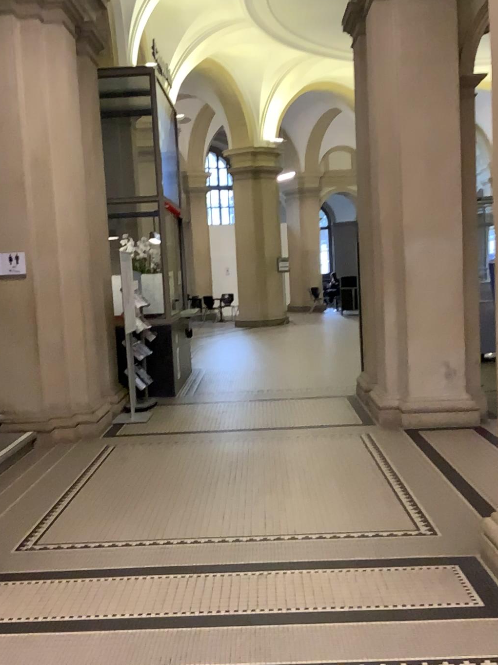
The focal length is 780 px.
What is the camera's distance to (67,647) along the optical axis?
10.6 ft

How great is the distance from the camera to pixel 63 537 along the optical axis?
450 centimetres

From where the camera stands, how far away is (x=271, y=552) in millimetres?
4185

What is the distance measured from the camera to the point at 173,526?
461cm

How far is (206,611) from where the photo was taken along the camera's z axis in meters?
3.54

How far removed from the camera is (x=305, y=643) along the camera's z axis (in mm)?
3196
